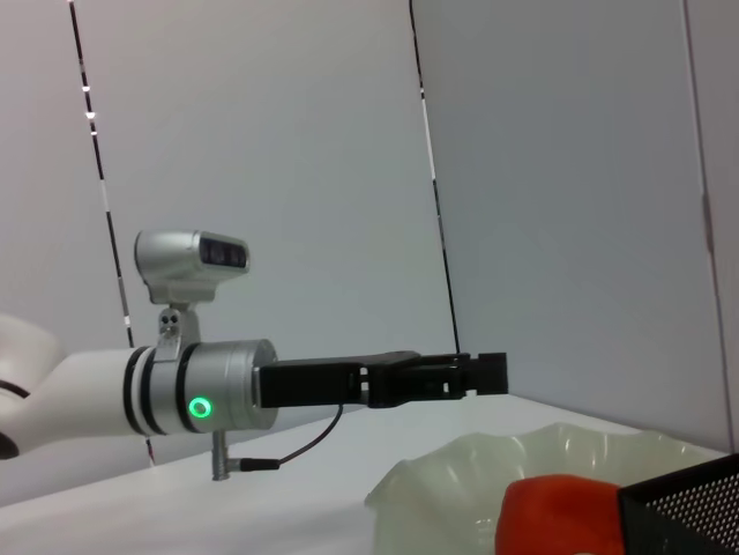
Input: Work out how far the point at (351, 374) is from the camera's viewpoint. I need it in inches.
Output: 17.4 in
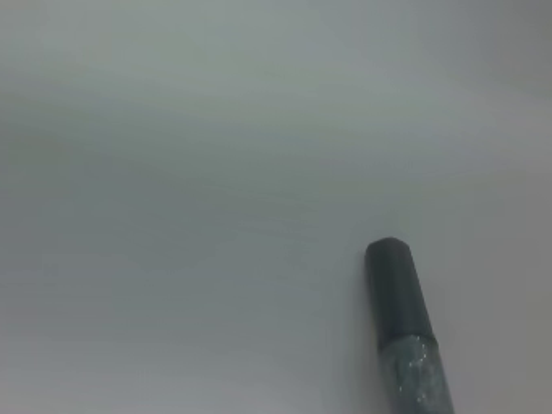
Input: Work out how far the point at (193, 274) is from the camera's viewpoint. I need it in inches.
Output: 10.2 in
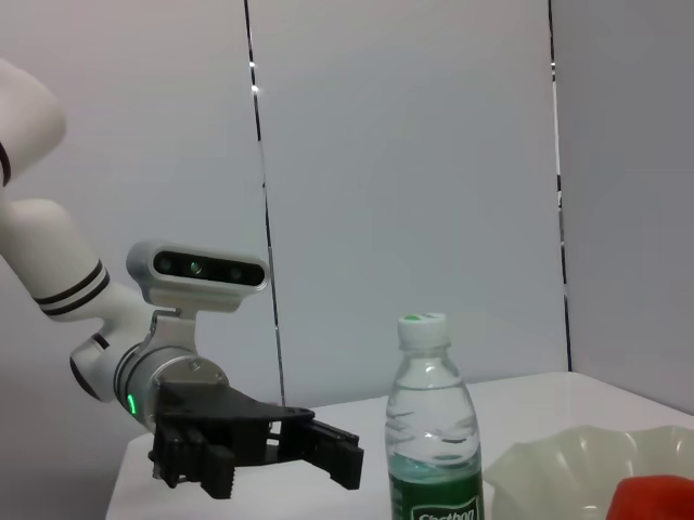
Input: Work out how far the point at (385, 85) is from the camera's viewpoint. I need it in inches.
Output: 34.3 in
